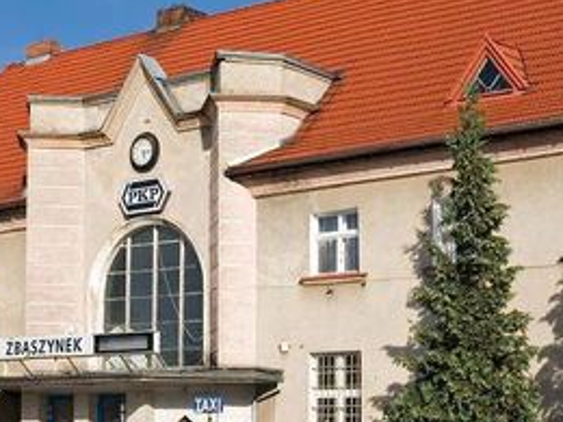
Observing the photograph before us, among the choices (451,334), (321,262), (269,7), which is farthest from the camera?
(269,7)

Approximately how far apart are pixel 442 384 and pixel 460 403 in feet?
1.67

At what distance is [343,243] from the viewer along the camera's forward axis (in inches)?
1227

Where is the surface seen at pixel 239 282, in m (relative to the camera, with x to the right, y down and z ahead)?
(-0.86, 1.45, 31.90)

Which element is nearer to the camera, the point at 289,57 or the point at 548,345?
the point at 548,345

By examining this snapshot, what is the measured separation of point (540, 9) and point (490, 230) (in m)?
6.65

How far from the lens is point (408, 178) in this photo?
98.2 ft

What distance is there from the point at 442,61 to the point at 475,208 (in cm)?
605

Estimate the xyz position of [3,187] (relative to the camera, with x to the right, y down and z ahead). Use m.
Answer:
(-6.77, -0.58, 38.09)

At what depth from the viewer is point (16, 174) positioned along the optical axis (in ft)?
126

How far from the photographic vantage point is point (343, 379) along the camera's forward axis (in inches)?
1203

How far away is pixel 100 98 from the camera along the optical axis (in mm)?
35564

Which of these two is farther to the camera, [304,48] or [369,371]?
[304,48]

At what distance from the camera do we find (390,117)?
101 ft

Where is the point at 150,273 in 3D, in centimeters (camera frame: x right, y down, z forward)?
(-285, 136, 3414)

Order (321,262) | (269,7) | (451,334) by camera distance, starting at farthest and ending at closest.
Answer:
1. (269,7)
2. (321,262)
3. (451,334)

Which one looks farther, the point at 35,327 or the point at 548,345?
the point at 35,327

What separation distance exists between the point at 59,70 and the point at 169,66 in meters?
5.68

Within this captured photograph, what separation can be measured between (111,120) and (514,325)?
39.8 ft

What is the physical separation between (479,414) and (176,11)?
1807cm

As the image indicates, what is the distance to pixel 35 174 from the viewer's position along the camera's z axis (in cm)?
3544

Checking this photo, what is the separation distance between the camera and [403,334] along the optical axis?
29555 mm

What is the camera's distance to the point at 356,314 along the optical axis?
30281mm
